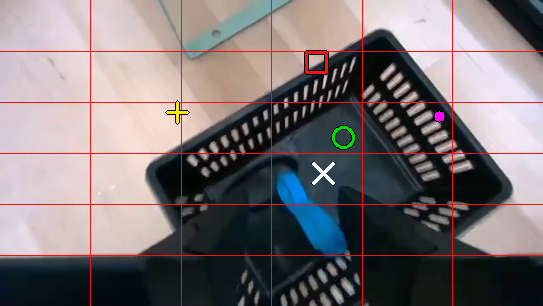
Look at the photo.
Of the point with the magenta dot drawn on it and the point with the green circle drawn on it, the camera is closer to the point with the magenta dot drawn on it.
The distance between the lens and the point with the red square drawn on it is twenty-one centimetres.
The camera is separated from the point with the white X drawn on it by nineteen centimetres.
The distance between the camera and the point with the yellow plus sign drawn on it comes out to twenty centimetres.
